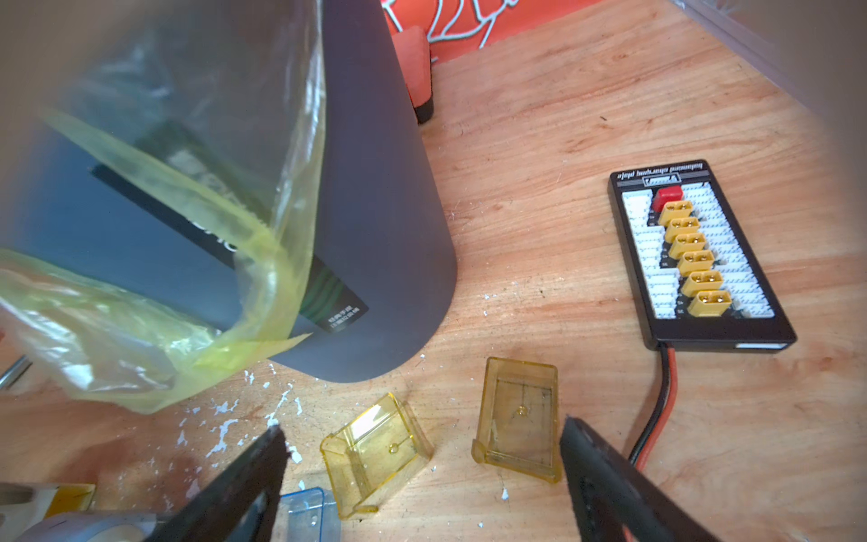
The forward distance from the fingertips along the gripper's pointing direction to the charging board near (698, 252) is 12.1 centimetres.
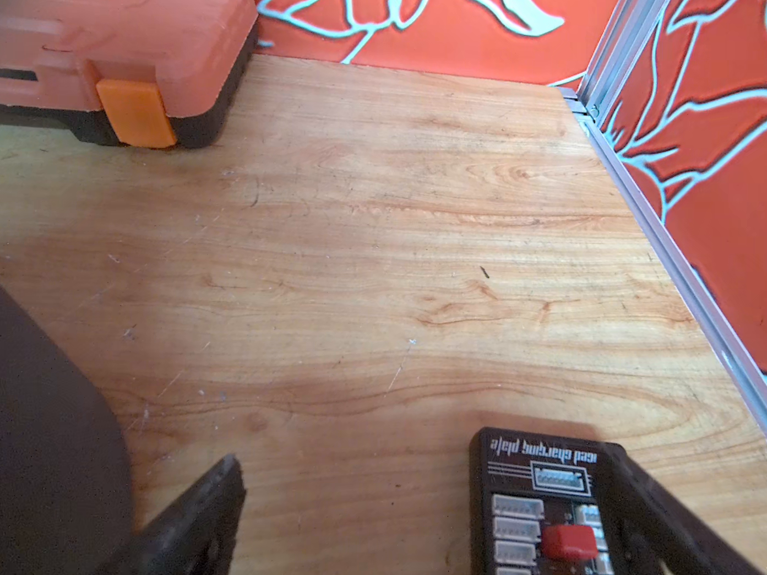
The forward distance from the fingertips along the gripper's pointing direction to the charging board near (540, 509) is 2.7 centimetres.
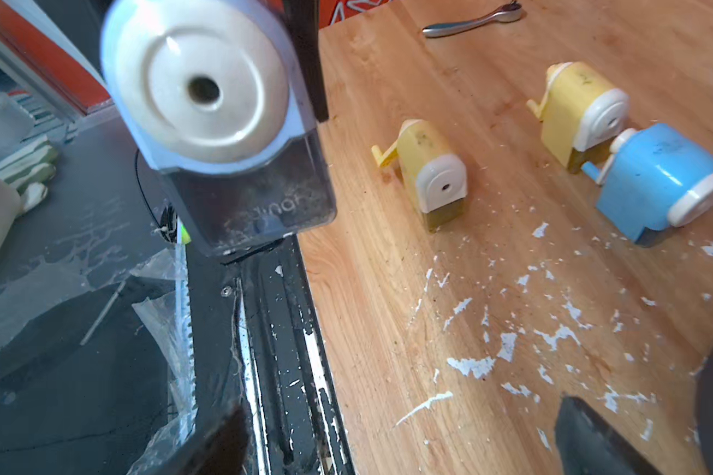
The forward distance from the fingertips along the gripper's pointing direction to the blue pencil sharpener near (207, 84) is 4.6 centimetres.
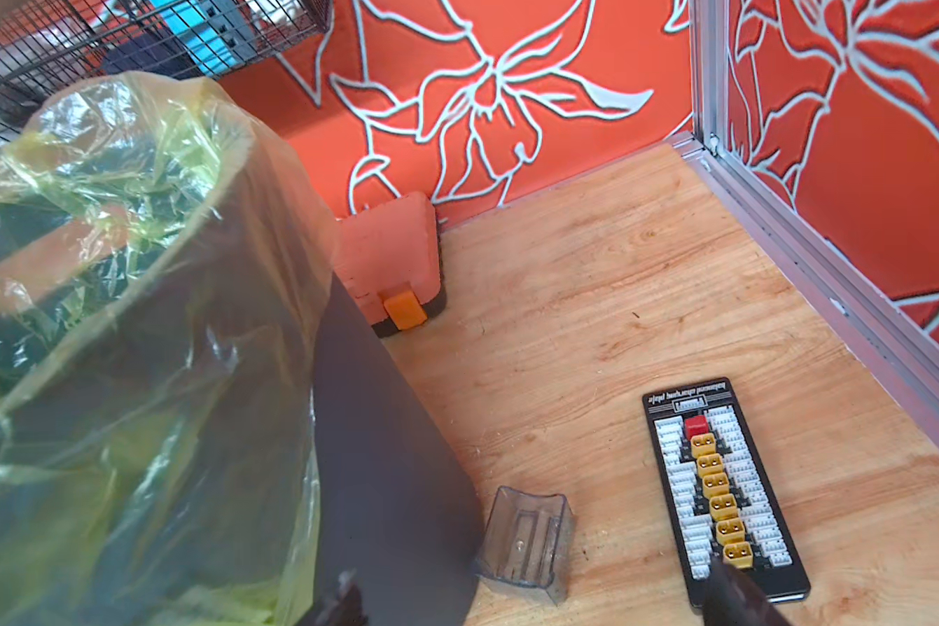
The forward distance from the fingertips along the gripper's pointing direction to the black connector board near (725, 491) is 17.0 centimetres.
